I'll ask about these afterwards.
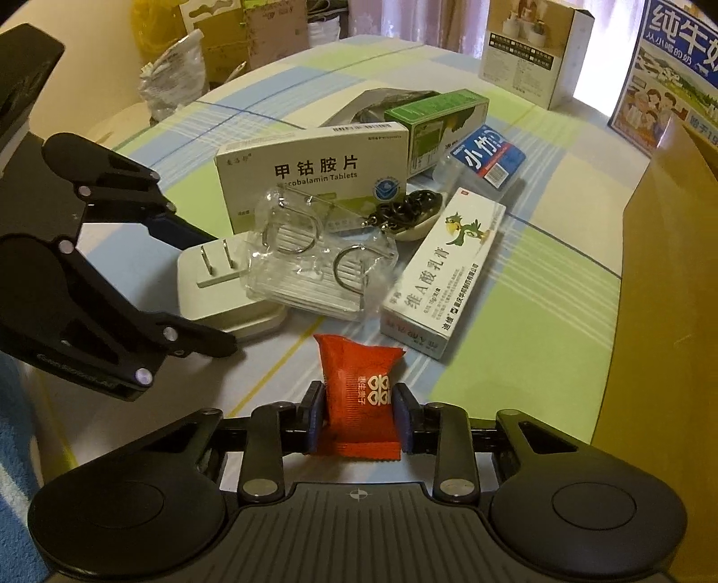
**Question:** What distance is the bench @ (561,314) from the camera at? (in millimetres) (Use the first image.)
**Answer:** about 198 mm

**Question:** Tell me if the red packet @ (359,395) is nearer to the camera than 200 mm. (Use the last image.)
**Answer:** yes

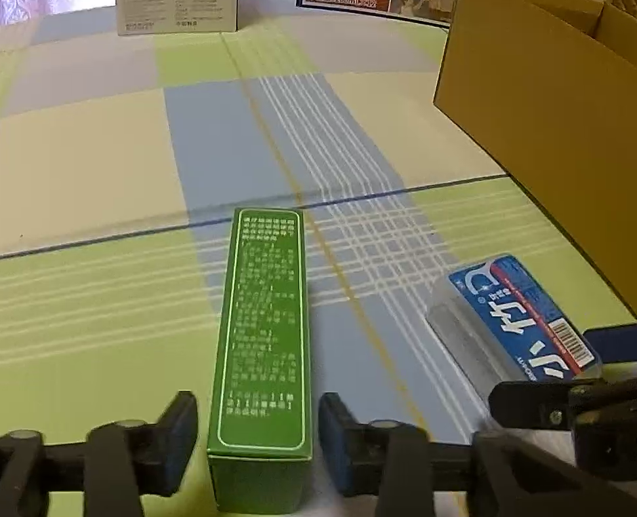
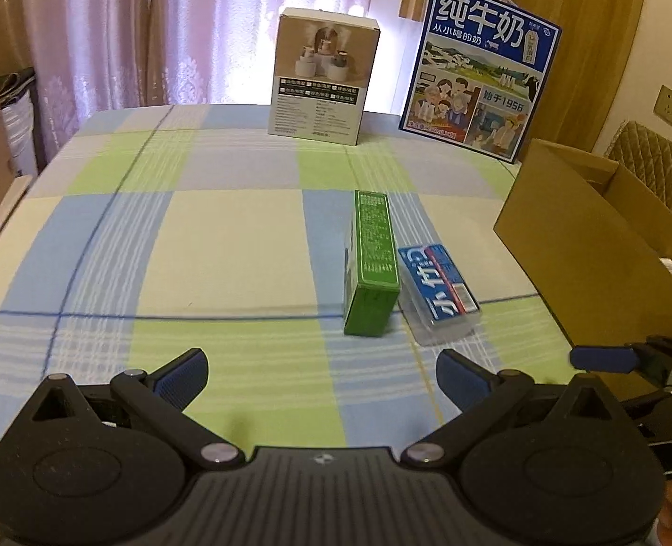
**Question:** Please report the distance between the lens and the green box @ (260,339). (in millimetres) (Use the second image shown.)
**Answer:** about 154 mm

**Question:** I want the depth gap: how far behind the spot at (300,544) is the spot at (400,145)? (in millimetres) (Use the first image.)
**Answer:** about 152 mm

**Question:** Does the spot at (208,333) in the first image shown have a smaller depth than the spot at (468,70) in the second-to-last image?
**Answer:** yes

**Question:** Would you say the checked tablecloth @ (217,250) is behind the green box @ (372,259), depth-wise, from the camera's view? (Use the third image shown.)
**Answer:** yes

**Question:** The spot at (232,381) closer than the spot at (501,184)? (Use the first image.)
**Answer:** yes

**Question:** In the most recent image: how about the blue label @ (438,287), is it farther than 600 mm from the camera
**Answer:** no

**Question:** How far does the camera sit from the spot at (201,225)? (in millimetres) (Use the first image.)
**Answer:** about 244 mm

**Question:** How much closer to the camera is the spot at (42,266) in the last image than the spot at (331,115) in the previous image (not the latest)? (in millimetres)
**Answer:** 137 mm

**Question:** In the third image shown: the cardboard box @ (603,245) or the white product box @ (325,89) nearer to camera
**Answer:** the cardboard box

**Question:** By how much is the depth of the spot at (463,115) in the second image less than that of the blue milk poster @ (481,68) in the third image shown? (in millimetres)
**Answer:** 83 mm

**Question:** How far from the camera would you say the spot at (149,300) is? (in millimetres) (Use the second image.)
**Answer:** about 237 mm

